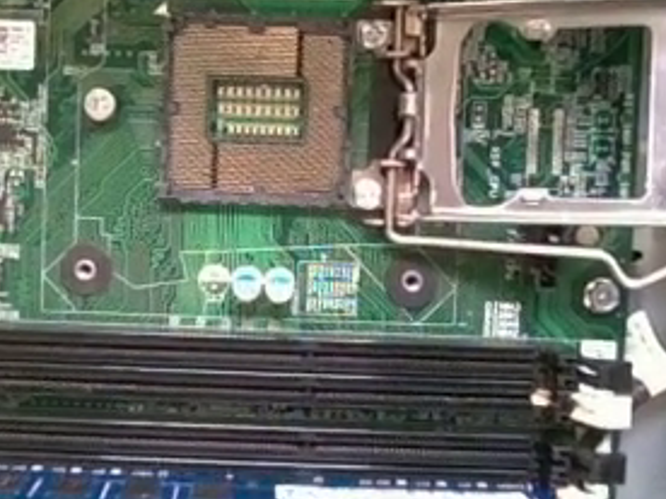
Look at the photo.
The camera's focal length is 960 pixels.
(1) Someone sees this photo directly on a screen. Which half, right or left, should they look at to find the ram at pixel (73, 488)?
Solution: Left.
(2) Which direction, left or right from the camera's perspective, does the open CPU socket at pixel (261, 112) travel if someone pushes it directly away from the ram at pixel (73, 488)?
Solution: Right.
